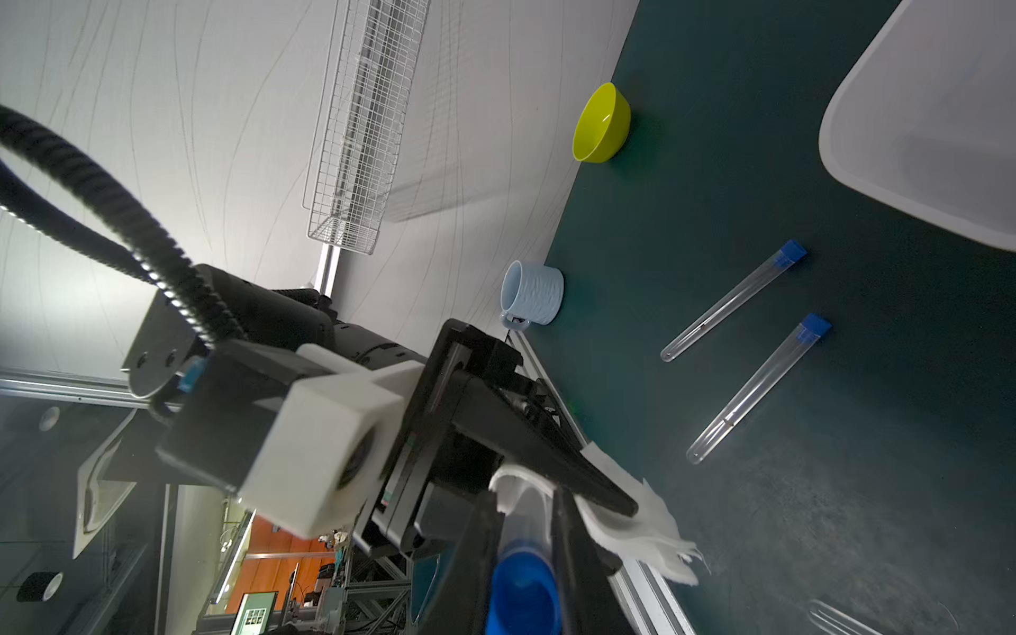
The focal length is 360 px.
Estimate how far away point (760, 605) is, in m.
0.261
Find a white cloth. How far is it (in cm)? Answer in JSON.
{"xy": [643, 536], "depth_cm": 12.8}
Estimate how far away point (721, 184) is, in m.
0.379
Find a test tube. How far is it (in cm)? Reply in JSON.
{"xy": [791, 252], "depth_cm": 29.0}
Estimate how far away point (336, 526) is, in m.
0.087
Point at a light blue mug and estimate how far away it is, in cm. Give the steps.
Pixel: (534, 283)
Endpoints: (501, 293), (561, 301)
Size in pixels = sqrt((561 - 501)**2 + (301 - 293)**2) = 61 px
Real size ~ 11.2 cm
Distance from the camera = focal length * real size / size in pixels = 360 * 11.2 / 61 = 66.1 cm
